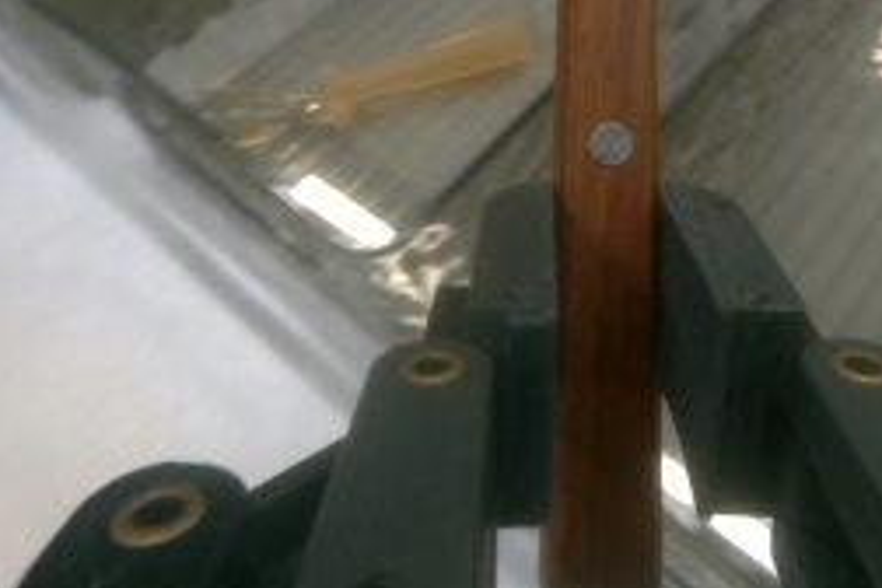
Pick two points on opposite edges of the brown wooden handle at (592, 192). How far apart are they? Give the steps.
True span ≈ 1.2 cm
Edges: (554, 192), (656, 192)
Span in pixels = 656 - 554 = 102 px
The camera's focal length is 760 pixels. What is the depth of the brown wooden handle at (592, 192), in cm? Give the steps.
Depth = focal length * true span / span in pixels = 760 * 1.2 / 102 = 8.9 cm
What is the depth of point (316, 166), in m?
0.274
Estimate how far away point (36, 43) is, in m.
0.304
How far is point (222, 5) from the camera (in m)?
0.280
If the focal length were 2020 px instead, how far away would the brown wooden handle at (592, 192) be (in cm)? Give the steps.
Depth = focal length * true span / span in pixels = 2020 * 1.2 / 102 = 23.8 cm
